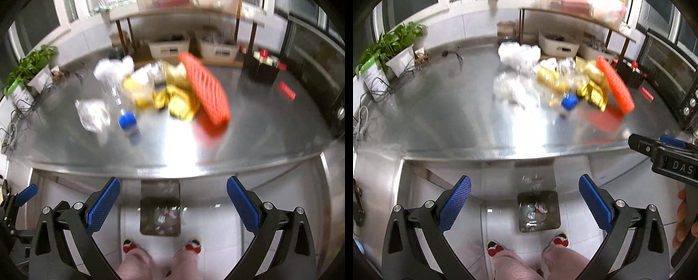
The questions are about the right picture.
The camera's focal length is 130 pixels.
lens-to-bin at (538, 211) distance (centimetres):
54.6
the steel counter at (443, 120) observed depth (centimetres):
23.5
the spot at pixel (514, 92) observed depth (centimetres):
26.0
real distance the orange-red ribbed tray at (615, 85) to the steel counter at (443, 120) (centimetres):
38.3
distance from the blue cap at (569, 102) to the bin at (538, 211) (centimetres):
51.5
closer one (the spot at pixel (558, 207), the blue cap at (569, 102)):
blue cap at (569, 102)
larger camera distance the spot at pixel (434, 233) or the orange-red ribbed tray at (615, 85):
orange-red ribbed tray at (615, 85)
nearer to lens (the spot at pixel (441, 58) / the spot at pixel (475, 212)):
spot at pixel (441, 58)
